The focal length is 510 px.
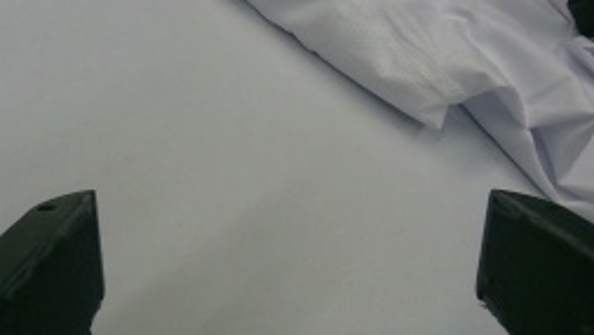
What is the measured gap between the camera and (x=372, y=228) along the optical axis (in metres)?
0.200

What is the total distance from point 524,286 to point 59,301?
0.077 m

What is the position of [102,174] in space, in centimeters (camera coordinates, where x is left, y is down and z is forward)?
(7.0, 0.2, 17.6)

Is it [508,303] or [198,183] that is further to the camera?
[198,183]

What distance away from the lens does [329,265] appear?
185mm

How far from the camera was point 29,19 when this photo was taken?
0.205m

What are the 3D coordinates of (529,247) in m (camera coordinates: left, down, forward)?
(-0.039, 0.014, 0.090)

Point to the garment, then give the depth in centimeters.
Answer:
[459,8], 29.1 centimeters

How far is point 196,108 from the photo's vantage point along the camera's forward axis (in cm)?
20.6

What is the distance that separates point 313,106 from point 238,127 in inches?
1.52

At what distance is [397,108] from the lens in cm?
24.5

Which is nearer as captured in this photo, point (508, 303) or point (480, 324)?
point (508, 303)

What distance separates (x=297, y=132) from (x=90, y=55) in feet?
0.301

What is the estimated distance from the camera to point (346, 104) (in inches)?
9.25

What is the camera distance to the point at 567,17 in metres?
0.316

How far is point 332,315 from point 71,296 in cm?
11.0

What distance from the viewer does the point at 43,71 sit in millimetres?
193

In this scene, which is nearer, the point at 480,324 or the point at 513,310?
the point at 513,310
